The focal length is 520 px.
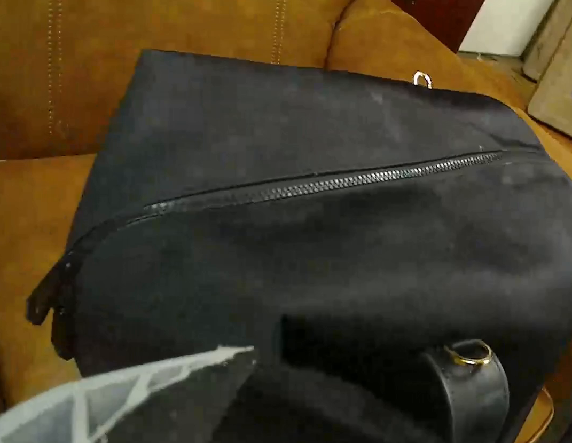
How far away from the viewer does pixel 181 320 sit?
21.5 cm

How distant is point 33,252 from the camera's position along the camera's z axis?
50.0 cm

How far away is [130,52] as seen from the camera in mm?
635

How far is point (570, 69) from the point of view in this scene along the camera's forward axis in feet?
2.784

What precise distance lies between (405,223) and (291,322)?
8.8 cm

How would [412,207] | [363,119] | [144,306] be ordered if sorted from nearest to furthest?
1. [144,306]
2. [412,207]
3. [363,119]

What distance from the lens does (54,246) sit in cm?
50.9

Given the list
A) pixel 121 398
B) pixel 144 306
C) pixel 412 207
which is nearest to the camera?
pixel 121 398

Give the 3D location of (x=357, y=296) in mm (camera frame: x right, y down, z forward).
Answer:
(28, 31, 216)

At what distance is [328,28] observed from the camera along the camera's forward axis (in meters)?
0.804

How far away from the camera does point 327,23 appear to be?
0.790 m

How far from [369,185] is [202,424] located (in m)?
0.191

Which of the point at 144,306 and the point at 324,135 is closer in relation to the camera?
the point at 144,306

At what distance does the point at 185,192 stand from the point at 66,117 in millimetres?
451

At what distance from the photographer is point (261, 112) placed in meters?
0.286

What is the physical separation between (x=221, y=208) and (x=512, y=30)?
3.450m

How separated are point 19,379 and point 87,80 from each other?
35.1 centimetres

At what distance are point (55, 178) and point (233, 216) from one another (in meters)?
0.411

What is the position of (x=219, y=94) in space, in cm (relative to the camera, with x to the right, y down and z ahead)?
(-3.7, -6.7, 28.5)

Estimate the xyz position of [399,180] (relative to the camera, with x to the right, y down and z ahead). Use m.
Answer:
(0.060, -0.023, 0.284)

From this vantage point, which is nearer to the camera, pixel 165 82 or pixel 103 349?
pixel 103 349

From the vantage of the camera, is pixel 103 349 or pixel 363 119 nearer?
pixel 103 349

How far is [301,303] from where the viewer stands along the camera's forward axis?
0.685 feet
